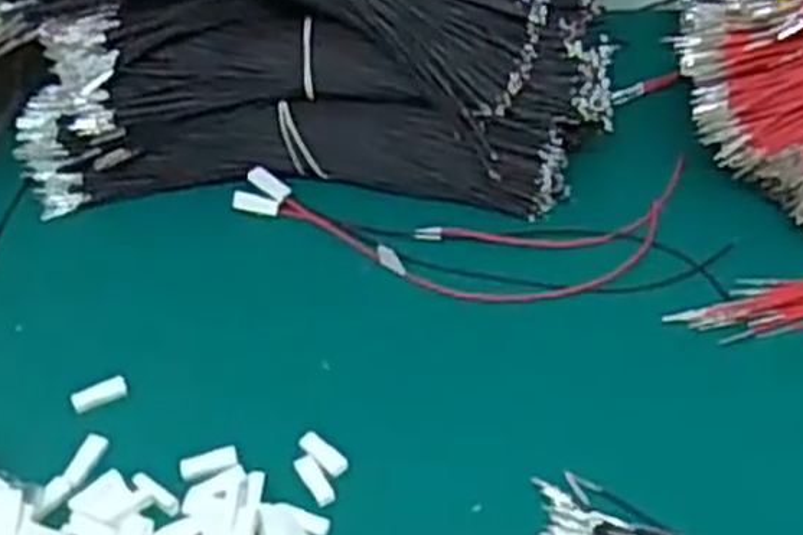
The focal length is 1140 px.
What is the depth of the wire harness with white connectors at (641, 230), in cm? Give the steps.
Opposite edges: (232, 208), (670, 199)
Actual span ~ 18.4 cm
Span in the image = sqrt((670 - 232)**2 + (208 - 199)**2) = 438 px
Depth = focal length * actual span / span in the image = 1140 * 18.4 / 438 = 47.9 cm
